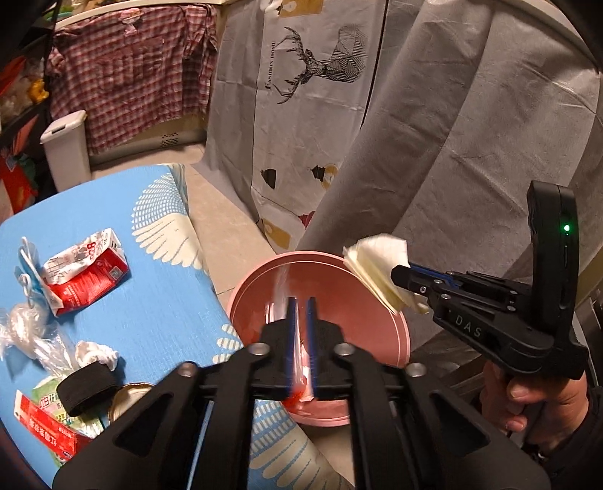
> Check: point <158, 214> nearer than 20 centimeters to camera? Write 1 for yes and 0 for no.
0
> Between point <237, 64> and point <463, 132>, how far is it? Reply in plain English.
Measured in 3D, the distance from point <463, 132> to point <237, 64> is 73.8 centimeters.
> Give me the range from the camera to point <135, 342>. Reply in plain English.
Along the camera's viewing axis, point <135, 342> is 16.8 centimeters out.
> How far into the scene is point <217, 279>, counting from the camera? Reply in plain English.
The camera is separated from point <217, 279> by 60.8 centimeters.
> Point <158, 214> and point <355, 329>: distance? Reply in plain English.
Measured in 3D, the distance from point <158, 214> to point <355, 329> is 37.5 centimeters.
